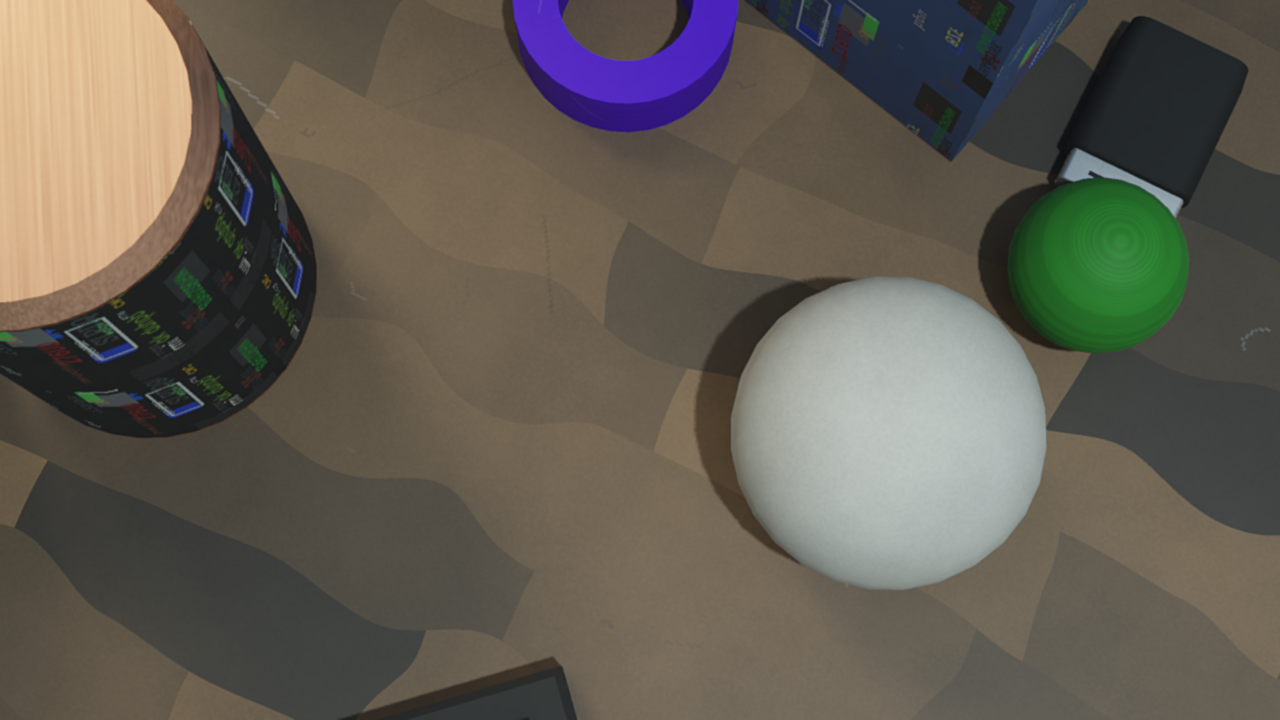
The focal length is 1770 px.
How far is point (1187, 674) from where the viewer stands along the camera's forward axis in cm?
39.9

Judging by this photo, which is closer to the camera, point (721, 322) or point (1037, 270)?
point (1037, 270)

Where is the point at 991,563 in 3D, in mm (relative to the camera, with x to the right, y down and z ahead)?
(81, 47, 405)

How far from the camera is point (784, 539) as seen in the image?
1.203 ft

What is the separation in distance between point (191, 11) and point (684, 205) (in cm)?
13.1

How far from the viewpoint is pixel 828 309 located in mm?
362

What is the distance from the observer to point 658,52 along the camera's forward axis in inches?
17.03

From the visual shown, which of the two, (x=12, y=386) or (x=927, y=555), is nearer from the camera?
(x=927, y=555)

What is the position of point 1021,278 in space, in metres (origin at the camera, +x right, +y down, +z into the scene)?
(0.085, -0.018, 0.394)

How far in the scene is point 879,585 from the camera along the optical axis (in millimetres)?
366

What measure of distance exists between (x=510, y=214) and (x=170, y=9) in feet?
0.40

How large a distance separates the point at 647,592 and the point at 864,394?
0.277 feet

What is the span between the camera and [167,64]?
314mm

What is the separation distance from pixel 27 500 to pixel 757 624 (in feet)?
0.56

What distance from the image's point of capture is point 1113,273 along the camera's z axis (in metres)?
0.38

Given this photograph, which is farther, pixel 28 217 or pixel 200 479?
pixel 200 479

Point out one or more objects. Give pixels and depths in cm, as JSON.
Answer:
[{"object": "plug", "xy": [1155, 113], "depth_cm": 41.8}]

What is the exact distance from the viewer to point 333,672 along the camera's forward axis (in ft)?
1.31
